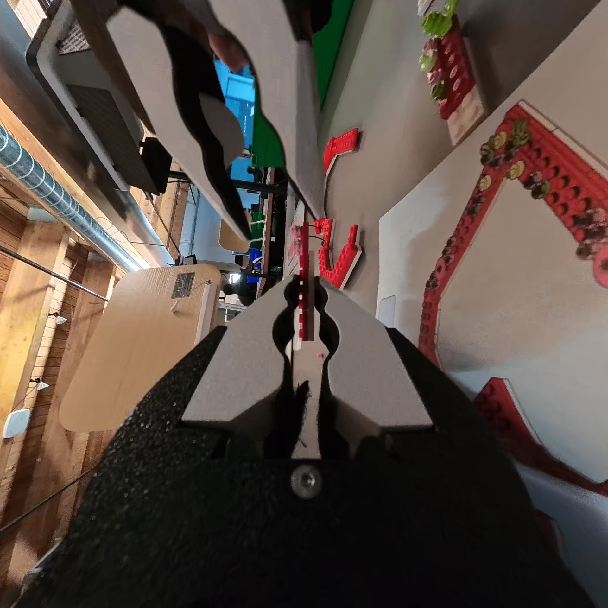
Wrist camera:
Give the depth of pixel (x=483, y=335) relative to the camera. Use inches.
Maybe 3.7 in.
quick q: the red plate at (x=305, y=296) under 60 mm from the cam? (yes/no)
No
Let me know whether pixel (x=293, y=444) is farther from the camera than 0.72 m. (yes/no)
No
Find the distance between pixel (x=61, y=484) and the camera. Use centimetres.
Close to 351.3 cm.
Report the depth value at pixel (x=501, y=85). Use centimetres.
Around 9.9 cm.
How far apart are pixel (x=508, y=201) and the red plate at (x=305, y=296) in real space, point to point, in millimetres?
It comes to 90 mm.
